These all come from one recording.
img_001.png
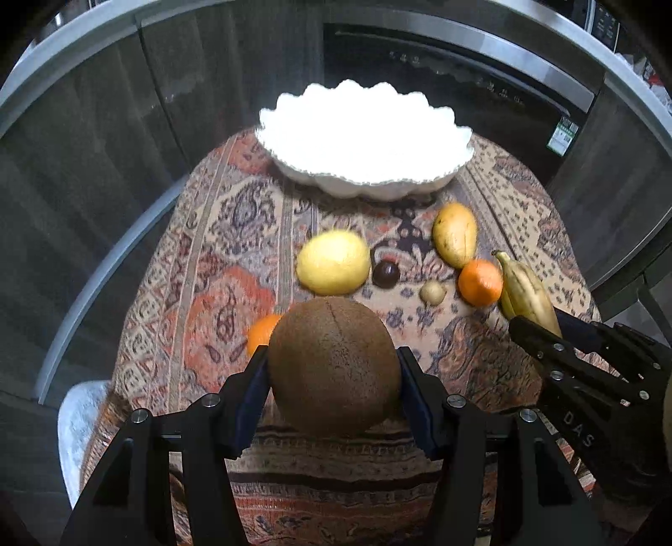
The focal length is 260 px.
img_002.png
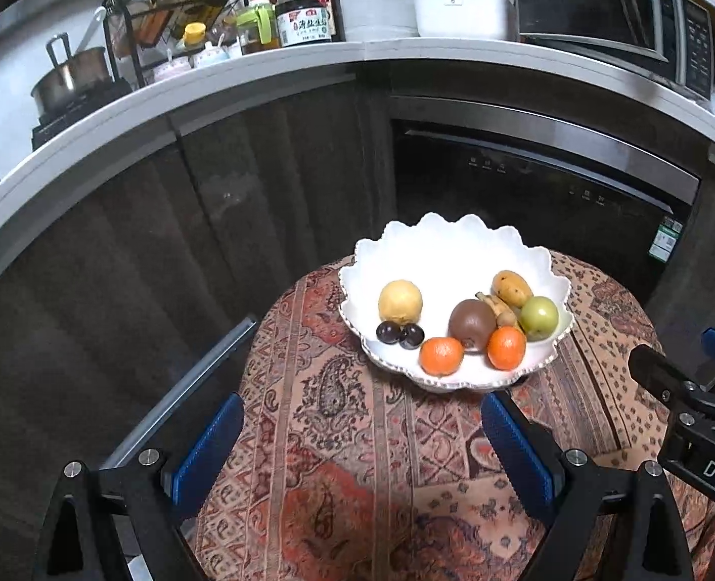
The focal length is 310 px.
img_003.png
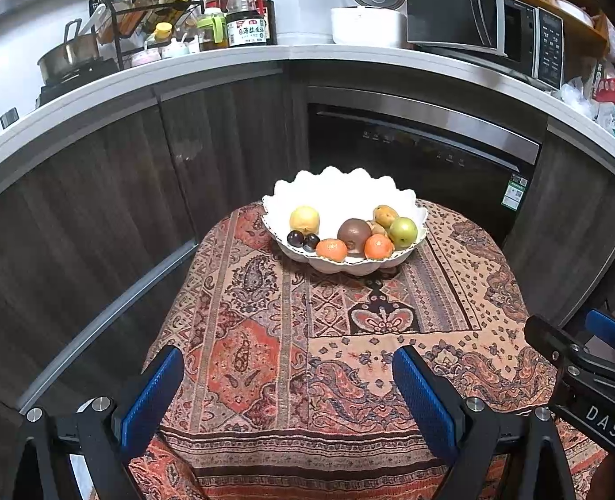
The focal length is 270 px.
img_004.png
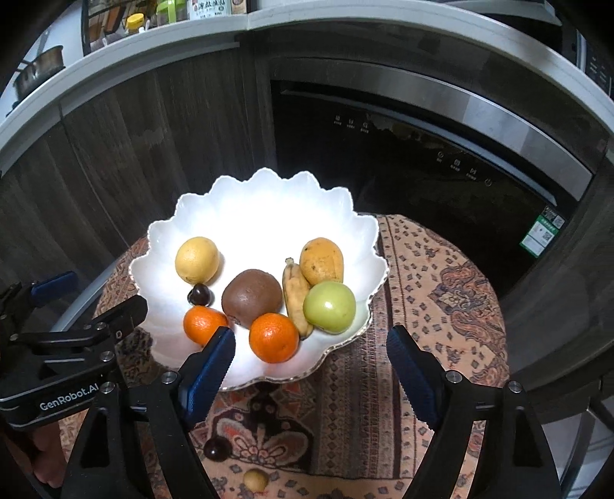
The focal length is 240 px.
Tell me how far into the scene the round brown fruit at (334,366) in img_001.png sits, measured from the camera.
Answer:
About 3.5 inches
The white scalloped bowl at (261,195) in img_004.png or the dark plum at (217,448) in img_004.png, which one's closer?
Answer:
The dark plum
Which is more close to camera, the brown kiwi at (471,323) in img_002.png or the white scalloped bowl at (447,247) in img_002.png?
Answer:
The brown kiwi
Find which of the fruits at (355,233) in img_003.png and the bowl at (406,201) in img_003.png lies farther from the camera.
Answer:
The bowl
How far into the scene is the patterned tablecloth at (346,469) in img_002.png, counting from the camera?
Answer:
About 10.5 inches
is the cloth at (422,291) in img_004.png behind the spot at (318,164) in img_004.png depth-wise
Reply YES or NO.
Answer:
NO
